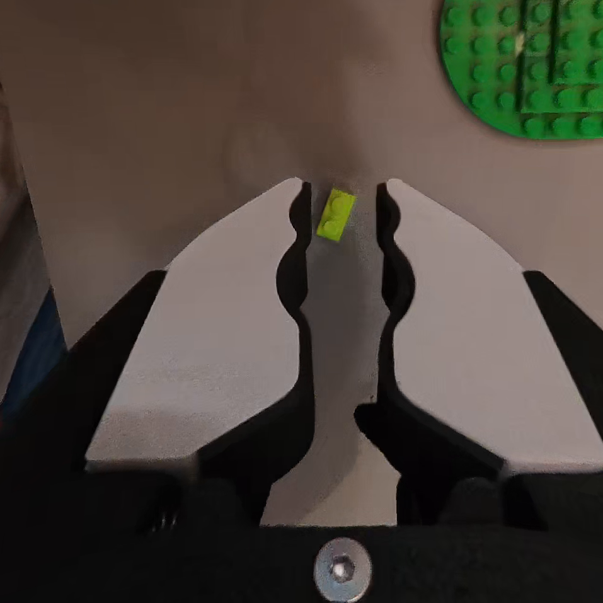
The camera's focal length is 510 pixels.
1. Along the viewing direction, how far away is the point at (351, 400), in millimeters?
190 mm
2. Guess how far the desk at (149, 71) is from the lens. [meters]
0.157 m
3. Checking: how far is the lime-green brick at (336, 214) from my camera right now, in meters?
0.161 m
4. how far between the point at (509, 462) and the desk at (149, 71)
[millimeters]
151 mm
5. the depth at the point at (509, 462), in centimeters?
6.5 cm
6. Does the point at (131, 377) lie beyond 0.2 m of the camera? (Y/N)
N
